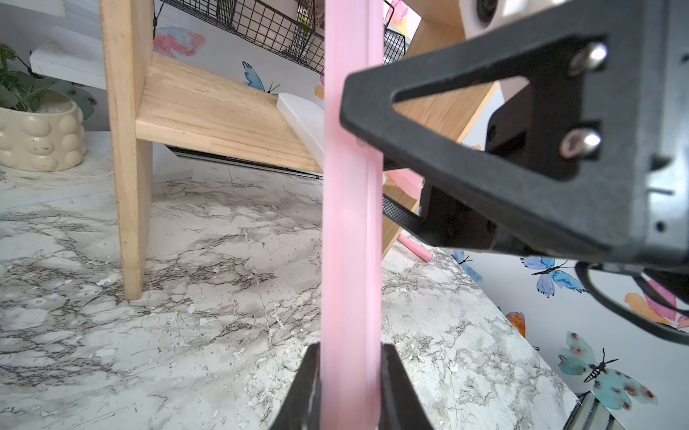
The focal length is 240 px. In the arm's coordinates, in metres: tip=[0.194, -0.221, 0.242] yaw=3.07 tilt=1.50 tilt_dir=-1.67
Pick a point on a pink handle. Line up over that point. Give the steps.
Pink handle: pixel (352, 187)
Spot straight below the gripper: (348, 355)
Offset right in the image: about -0.024 m
Offset up in the image: about 0.015 m
Image right, in the arm's axes = (cos(yaw), sin(yaw)) = (cos(3.07), sin(3.07)) = (-0.997, 0.072)
Image up, in the arm's axes = (-sin(yaw), cos(yaw)) = (-0.072, -0.997)
Move = offset right * image right + offset up * image up = -0.024 * (-0.997, 0.072) + 0.015 * (-0.072, -0.997) = (0.023, -0.017) m
Target = tip + move = (0.194, -0.221) + (0.023, -0.017) = (0.217, -0.238) m
Distance to move = sqrt(0.023^2 + (-0.017)^2) = 0.029 m
Already lined up (within 0.02 m)? 0.029 >= 0.02, so no
